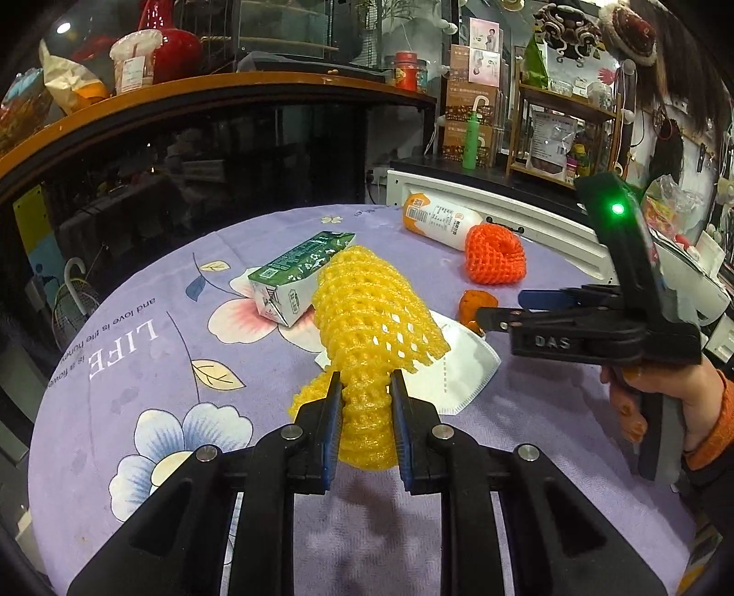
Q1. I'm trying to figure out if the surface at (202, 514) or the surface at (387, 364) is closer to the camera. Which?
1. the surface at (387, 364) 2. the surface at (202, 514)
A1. 2.

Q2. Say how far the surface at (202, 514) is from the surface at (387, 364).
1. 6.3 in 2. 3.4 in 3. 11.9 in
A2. 2.

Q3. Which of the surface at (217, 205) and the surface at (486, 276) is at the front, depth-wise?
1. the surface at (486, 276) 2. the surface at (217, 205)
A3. 1.

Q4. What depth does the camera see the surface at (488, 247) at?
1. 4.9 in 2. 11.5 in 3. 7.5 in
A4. 2.

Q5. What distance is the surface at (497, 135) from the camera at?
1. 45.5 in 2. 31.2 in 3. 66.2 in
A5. 2.

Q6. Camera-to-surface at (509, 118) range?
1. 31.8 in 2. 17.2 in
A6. 1.

